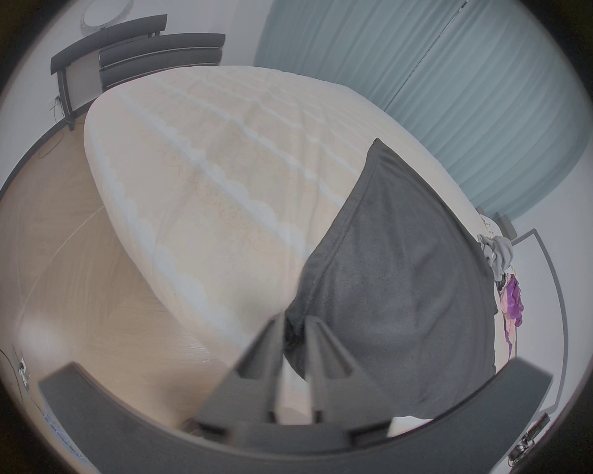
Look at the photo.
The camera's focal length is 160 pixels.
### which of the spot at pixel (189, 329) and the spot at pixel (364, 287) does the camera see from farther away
spot at pixel (364, 287)

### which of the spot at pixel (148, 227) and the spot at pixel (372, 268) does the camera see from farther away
spot at pixel (372, 268)

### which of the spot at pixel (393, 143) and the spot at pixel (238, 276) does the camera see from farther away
spot at pixel (393, 143)

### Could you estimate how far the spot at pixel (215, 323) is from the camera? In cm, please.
8.6

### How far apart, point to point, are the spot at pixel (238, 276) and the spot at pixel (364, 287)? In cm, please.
9.5

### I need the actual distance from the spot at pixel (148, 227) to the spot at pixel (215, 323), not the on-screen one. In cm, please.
8.4

